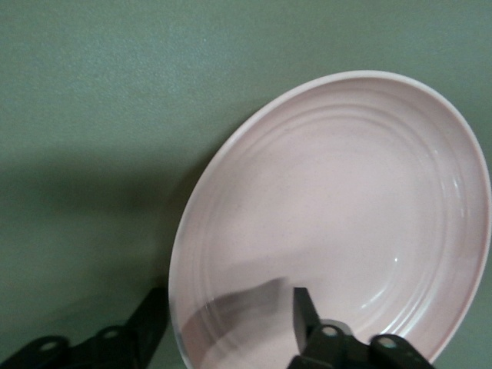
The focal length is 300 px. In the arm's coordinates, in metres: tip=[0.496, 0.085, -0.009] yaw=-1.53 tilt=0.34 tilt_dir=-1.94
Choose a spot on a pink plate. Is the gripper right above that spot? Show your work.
Pink plate: pixel (337, 223)
Spot straight below the gripper: (229, 300)
Offset right in the picture ≈ 0.066 m
Offset up in the picture ≈ 0.037 m
Picture right, in the arm's axes = (cos(yaw), sin(yaw)) = (cos(-1.53), sin(-1.53)) = (0.041, -0.999)
Picture up, in the arm's axes = (-sin(yaw), cos(yaw)) = (0.999, 0.041)
Move = offset right × picture right + offset up × picture up = 0.066 × (0.041, -0.999) + 0.037 × (0.999, 0.041) = (0.040, -0.064) m
Target = tip + move = (0.496, 0.085) + (0.040, -0.064) = (0.536, 0.021) m
Distance to move = √(0.040² + (-0.064)²) = 0.075 m
Lined up (within 0.02 m)? 0.075 ≥ 0.02, so no
